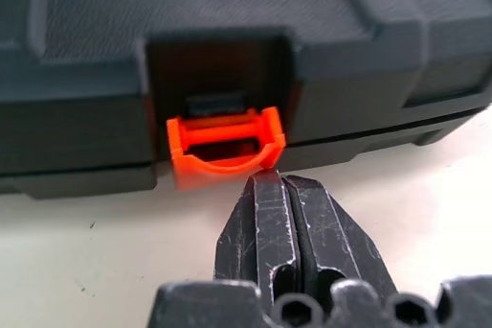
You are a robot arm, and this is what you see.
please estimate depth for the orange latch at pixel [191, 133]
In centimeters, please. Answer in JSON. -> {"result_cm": 9.9}
